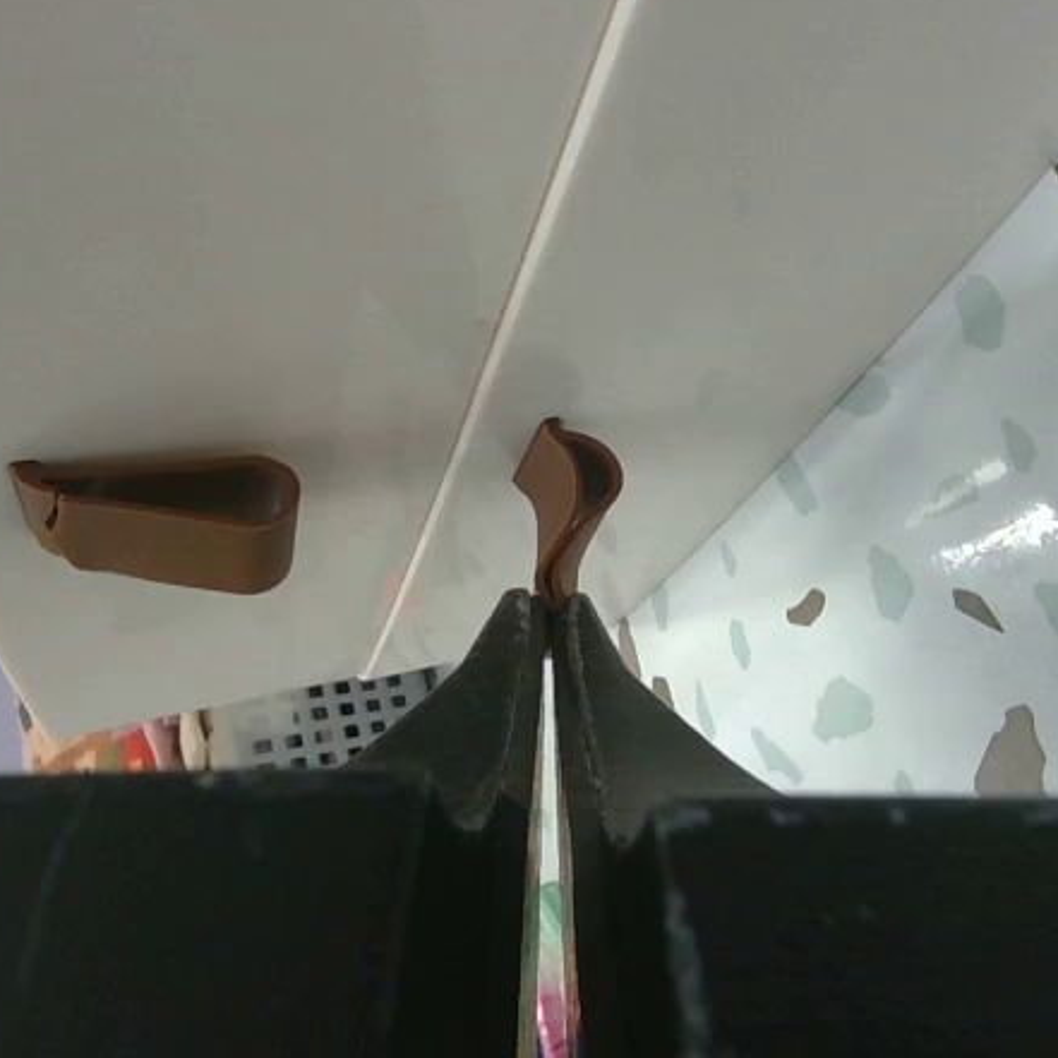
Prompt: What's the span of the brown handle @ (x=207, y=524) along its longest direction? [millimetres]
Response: around 36mm

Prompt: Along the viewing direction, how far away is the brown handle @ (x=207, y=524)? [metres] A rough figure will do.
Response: around 0.13m

